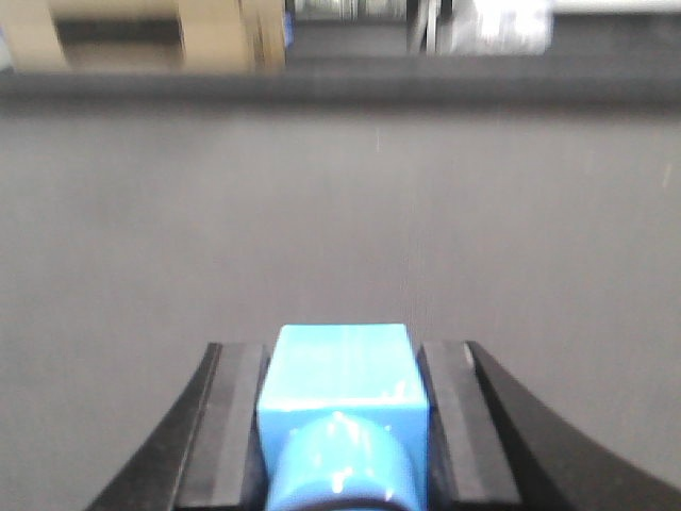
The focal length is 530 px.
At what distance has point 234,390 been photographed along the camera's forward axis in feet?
0.314

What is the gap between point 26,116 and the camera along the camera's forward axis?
1.005 metres

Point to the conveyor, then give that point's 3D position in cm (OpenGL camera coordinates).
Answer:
(341,214), at (0.1, 2.9, -65.6)

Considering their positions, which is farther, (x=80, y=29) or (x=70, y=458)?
(x=80, y=29)

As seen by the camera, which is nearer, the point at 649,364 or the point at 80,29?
the point at 649,364

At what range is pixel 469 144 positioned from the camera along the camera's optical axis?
80.3 centimetres

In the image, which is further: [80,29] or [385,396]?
[80,29]

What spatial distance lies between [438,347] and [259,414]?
0.038 m

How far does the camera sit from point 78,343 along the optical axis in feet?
1.585

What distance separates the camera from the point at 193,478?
7.6 centimetres

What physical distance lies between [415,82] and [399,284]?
1.455 feet

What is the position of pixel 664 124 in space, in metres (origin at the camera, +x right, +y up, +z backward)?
(0.504, 0.177, -0.824)

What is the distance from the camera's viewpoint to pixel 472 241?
1.935 feet

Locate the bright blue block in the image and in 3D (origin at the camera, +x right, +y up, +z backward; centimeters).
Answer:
(341, 368), at (0.0, -2.5, -10.2)

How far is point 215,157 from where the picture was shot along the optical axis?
0.816 metres

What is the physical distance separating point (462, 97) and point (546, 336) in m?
0.505

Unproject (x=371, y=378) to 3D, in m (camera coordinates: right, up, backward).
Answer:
(0.006, -0.026, -0.099)

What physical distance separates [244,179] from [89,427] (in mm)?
418

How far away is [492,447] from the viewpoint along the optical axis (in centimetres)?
8.4
